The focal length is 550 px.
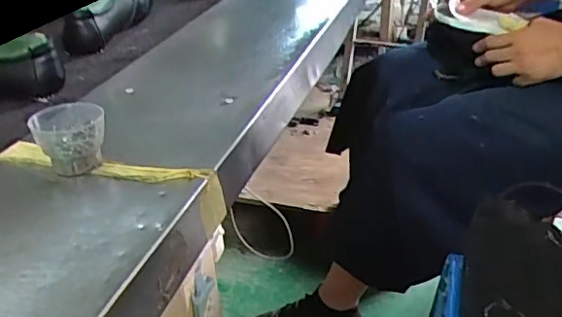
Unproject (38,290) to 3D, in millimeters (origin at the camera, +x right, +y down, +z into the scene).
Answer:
(-169, 92, 380)

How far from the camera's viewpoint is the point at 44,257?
405mm

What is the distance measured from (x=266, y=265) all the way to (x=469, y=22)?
30.58 inches

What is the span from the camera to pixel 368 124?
1.015m

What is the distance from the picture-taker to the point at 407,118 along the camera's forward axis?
94.2cm

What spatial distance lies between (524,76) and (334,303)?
55.2 centimetres

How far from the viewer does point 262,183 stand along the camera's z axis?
151.4 cm

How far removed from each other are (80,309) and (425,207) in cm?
84.9

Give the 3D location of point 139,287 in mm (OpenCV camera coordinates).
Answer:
(-101, 92, 389)

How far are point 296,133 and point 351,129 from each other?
72.2cm

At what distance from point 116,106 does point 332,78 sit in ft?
6.161

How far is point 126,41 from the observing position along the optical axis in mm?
953

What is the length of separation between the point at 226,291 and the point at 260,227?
185 millimetres

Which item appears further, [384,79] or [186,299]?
[384,79]

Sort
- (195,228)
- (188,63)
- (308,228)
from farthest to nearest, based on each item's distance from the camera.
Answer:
(308,228), (188,63), (195,228)

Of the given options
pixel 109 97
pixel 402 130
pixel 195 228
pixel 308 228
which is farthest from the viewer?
pixel 308 228

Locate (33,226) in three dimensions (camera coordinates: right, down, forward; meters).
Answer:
(-0.197, 0.054, 0.435)

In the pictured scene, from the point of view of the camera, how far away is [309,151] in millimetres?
1677

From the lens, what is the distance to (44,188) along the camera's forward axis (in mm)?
485

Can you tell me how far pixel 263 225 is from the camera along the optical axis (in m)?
1.403

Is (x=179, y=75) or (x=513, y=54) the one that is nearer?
(x=179, y=75)

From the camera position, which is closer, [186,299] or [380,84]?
[186,299]

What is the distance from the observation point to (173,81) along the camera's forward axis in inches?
26.36
